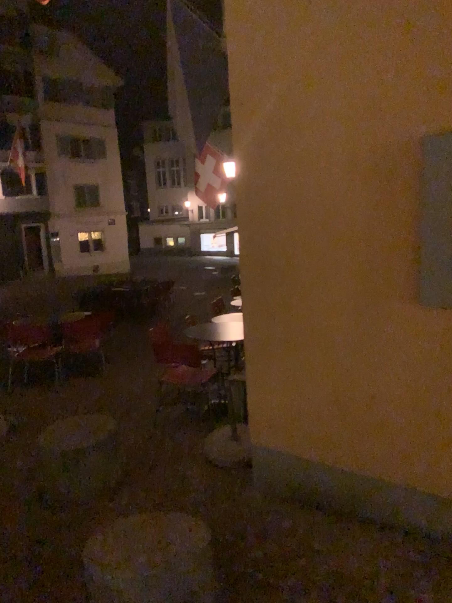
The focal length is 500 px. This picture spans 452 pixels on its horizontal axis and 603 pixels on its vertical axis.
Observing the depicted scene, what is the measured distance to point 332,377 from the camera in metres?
2.50

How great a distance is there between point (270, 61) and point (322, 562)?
2.35 metres

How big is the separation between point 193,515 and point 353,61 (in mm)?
2480

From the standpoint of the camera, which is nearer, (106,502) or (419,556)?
(419,556)

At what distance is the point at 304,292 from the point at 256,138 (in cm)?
81

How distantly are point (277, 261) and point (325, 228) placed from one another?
12.2 inches

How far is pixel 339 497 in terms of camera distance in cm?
259

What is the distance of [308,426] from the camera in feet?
8.63

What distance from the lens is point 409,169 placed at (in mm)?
2100

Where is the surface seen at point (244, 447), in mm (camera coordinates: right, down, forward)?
(134, 1034, 3377)

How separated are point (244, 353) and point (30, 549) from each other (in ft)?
5.04

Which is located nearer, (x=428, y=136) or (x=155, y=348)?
(x=428, y=136)

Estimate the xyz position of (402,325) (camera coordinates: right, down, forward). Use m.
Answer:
(0.80, 0.14, 2.24)

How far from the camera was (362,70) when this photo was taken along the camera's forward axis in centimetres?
214

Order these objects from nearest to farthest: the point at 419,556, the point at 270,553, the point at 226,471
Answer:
the point at 419,556
the point at 270,553
the point at 226,471

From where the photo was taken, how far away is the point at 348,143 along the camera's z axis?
2.24 metres

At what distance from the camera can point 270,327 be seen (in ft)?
8.68

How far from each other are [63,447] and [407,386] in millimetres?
2004

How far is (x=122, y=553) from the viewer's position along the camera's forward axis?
1.86m

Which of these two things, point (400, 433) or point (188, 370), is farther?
point (188, 370)

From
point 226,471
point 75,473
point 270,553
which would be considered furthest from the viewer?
point 226,471

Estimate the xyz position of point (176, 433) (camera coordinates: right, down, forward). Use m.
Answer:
(-0.41, 1.16, 4.19)

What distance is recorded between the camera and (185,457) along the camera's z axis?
12.0ft
